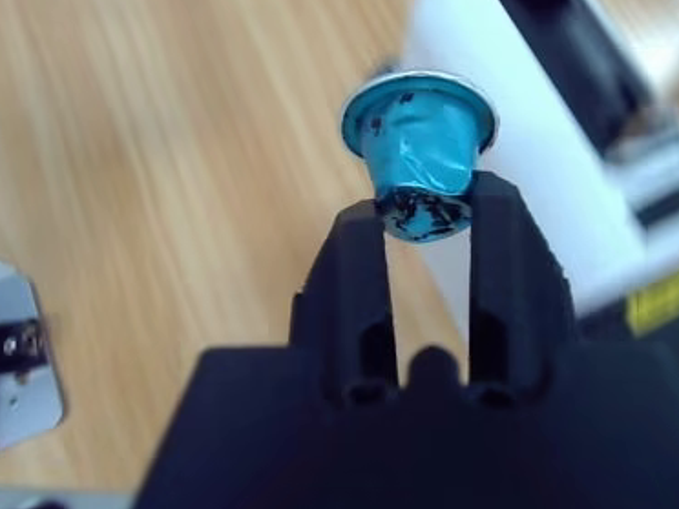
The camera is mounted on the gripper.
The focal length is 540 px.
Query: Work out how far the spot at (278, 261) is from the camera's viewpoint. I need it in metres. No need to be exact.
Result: It's about 0.44 metres away.
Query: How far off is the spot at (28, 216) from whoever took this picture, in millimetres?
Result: It's 443 millimetres away.
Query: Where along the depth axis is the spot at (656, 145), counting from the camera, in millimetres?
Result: Somewhere near 234 millimetres.
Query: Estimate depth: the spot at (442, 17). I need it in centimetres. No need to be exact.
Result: Approximately 29 centimetres.
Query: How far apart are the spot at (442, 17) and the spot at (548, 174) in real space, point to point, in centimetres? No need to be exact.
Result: Roughly 11 centimetres.
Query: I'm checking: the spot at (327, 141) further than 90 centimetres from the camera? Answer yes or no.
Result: no
